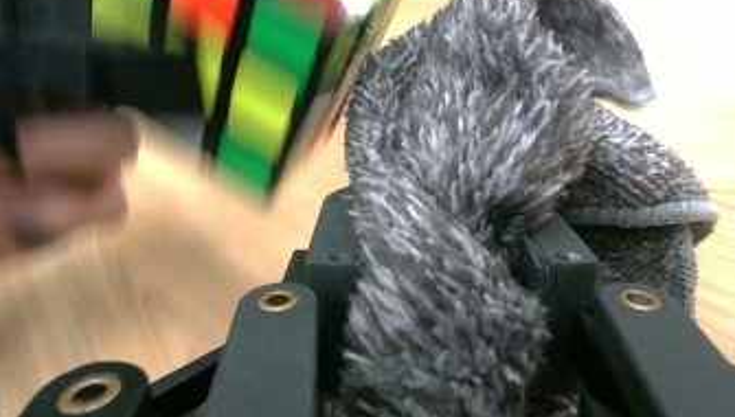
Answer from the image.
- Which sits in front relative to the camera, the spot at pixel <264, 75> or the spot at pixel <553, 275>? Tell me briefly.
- Going with the spot at pixel <553, 275>.
